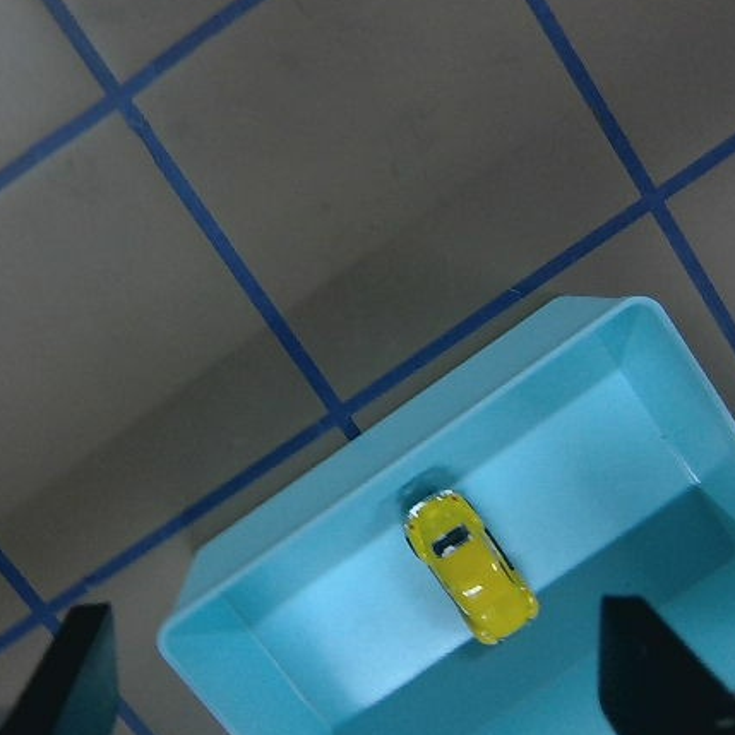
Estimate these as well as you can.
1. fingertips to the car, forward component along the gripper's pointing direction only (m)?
0.326
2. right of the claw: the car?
yes
